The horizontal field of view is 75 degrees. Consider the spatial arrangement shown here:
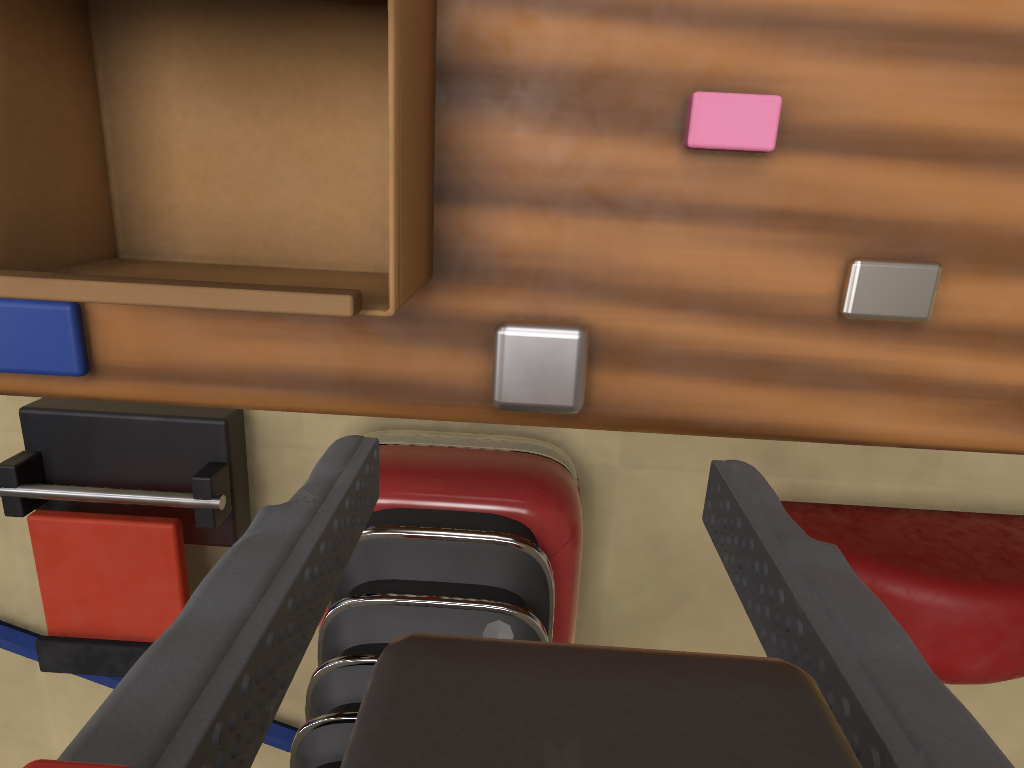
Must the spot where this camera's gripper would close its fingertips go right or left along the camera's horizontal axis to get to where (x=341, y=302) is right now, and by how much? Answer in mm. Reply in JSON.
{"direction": "left", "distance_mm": 81}

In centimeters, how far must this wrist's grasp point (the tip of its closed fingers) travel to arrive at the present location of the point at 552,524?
91.3

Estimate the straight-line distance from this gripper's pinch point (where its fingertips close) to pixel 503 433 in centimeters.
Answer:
109.8

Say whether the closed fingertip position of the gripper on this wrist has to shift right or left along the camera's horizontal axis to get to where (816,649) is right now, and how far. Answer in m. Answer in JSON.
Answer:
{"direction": "right", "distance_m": 0.039}

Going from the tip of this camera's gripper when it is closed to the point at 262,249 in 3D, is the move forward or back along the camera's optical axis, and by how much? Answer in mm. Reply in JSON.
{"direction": "forward", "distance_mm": 249}

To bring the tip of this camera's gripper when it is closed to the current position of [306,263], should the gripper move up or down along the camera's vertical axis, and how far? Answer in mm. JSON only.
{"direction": "up", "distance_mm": 99}

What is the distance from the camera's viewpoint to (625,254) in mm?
412

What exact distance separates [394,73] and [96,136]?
226mm

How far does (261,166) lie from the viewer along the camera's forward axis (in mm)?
401

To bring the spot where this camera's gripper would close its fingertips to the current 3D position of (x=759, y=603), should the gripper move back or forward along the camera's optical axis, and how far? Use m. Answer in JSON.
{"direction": "back", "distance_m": 0.041}

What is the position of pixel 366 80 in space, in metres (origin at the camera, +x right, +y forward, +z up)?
(-0.084, 0.385, 0.175)

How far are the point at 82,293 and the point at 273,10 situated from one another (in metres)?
0.198

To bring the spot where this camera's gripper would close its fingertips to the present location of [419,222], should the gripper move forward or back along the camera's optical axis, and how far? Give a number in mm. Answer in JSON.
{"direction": "forward", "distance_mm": 190}

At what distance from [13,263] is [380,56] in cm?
22.0

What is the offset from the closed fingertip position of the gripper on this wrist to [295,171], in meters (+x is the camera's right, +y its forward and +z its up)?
(-0.137, 0.234, 0.151)

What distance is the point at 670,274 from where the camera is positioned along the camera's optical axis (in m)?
0.415

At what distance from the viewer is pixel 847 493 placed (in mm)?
1275

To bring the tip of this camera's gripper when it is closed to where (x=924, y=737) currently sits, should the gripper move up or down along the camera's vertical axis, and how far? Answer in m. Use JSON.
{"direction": "down", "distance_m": 0.020}

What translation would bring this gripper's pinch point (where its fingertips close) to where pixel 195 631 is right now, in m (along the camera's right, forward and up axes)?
(-0.052, -0.073, -0.011)

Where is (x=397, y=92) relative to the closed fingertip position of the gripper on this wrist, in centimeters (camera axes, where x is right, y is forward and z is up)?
(-5.6, 11.6, 14.7)
